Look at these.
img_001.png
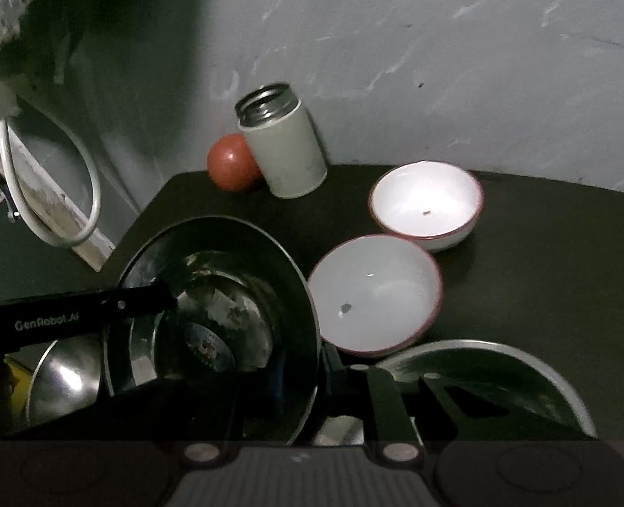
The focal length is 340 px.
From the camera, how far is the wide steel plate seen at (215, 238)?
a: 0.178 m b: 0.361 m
a
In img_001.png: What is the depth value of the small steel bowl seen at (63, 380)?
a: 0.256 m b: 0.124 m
a
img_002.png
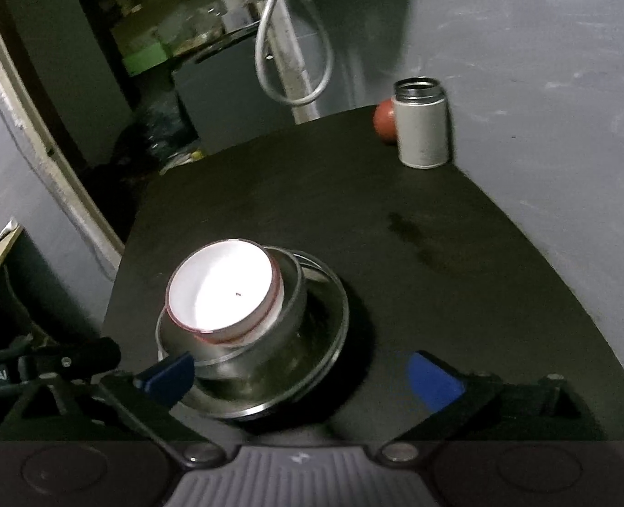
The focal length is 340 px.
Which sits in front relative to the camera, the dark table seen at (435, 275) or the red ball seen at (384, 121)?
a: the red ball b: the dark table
b
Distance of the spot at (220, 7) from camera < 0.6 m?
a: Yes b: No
b
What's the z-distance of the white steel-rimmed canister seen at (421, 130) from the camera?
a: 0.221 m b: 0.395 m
b
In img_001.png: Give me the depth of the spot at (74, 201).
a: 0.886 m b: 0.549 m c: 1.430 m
b
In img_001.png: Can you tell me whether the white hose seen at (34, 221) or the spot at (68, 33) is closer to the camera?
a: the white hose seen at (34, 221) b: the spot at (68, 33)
b
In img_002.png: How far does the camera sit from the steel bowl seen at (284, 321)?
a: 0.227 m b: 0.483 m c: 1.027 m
a
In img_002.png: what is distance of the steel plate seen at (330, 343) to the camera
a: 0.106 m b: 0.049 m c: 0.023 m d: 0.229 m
d
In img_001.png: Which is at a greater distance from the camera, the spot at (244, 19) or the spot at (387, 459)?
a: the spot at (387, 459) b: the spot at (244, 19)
b
